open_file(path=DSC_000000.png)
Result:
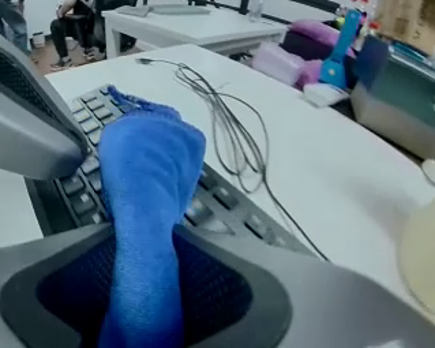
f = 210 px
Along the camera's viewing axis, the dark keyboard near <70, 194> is 121 millimetres out.
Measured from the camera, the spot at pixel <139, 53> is 349 millimetres away.
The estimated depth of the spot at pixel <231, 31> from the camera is 626 millimetres.
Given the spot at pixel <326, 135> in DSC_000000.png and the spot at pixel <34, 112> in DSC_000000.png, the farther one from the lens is the spot at pixel <326, 135> in DSC_000000.png.
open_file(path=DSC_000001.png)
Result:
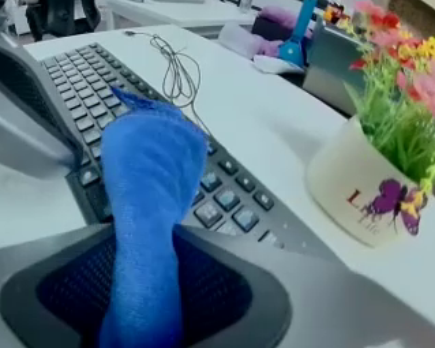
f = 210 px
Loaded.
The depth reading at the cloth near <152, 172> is 108 millimetres.
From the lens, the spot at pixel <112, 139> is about 109 millimetres away.
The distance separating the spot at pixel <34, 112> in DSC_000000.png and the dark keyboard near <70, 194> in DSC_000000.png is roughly 74 millimetres.
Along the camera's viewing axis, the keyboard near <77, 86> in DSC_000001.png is 185 millimetres out.
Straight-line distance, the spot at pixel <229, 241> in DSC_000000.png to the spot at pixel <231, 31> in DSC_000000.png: 740 millimetres.
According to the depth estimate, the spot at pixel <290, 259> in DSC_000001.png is 78 millimetres from the camera.
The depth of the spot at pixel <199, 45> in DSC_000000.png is 536 millimetres.
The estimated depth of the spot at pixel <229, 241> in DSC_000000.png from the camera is 96 millimetres.
